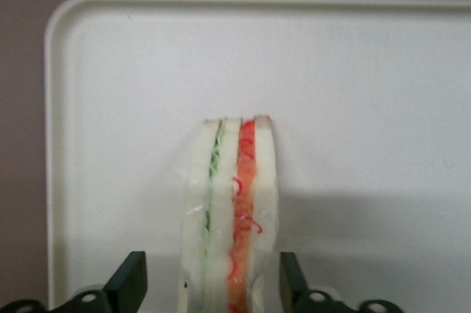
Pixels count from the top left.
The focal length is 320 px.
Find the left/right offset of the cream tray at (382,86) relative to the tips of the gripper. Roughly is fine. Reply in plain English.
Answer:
Approximately 11cm to the right.
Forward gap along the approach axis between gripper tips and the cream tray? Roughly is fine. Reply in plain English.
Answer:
7cm in the pointing direction.
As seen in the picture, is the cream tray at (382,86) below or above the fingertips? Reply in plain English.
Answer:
In the picture, the cream tray at (382,86) is above the fingertips.
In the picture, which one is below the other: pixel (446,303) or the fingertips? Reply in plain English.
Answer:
In the picture, pixel (446,303) is below the fingertips.
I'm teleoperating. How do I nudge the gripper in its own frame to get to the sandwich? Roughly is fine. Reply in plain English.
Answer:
It needs 1cm to the right, 2cm up and 1cm back.
